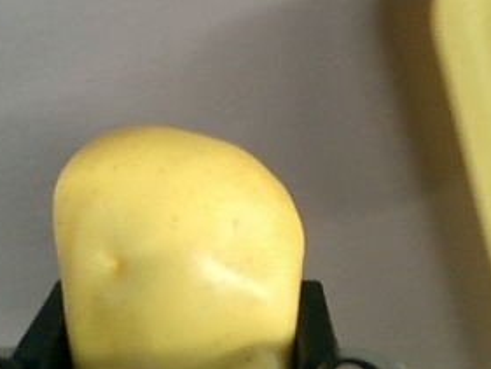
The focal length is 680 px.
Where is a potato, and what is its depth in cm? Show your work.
Position in the image: (177, 319)
Edge pixels: (63, 313), (296, 313)
Size in the image = 296 - 63 = 233 px
Real size ≈ 4.6 cm
Depth = focal length × real size / size in the image = 680 × 4.6 / 233 = 13.4 cm
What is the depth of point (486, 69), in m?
0.255
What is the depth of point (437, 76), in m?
0.255
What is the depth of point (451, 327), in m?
0.288
